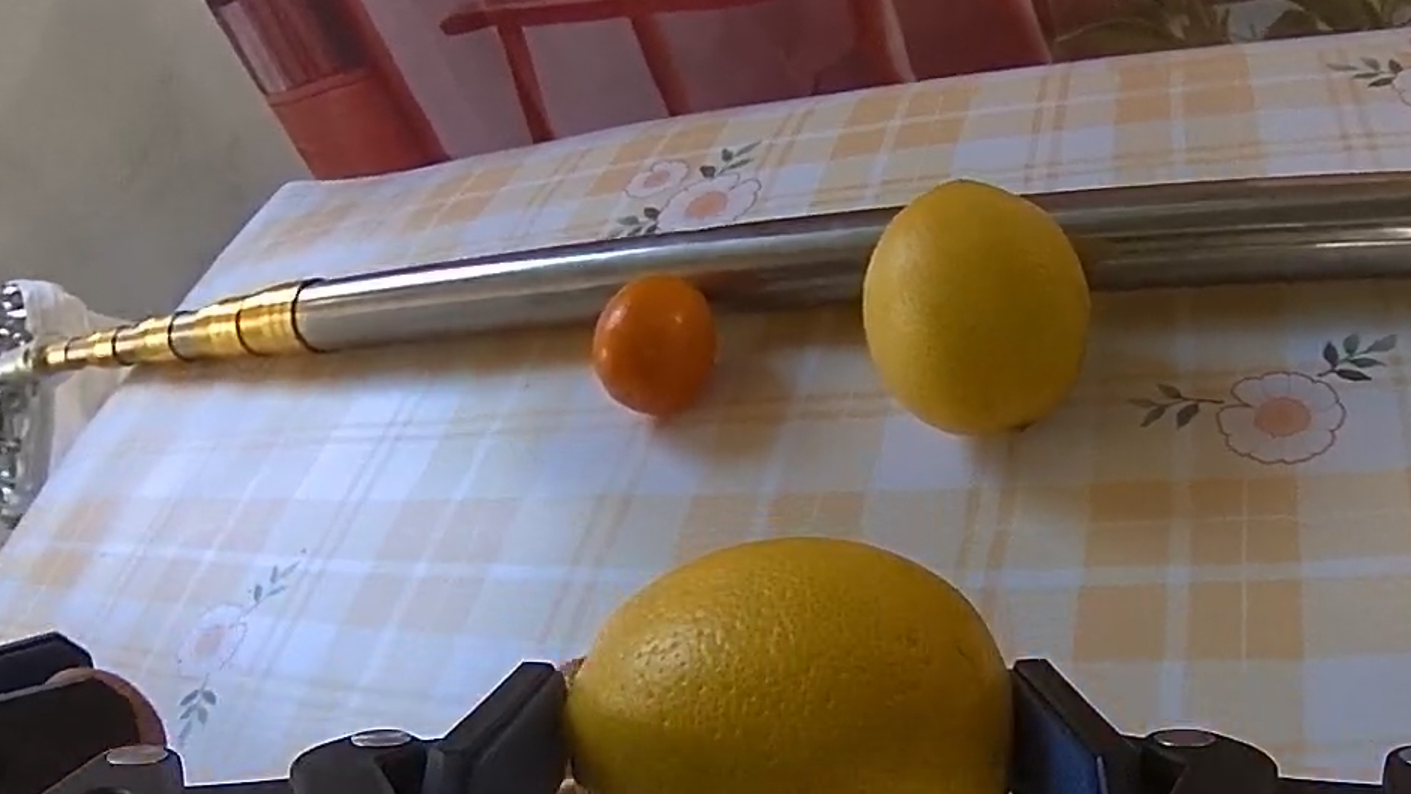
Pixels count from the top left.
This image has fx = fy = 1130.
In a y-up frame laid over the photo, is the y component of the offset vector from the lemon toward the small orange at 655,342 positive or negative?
Positive
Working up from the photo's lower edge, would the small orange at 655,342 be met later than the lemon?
Yes
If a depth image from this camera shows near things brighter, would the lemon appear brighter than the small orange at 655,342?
Yes
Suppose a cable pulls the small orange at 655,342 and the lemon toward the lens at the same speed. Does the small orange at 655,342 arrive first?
No
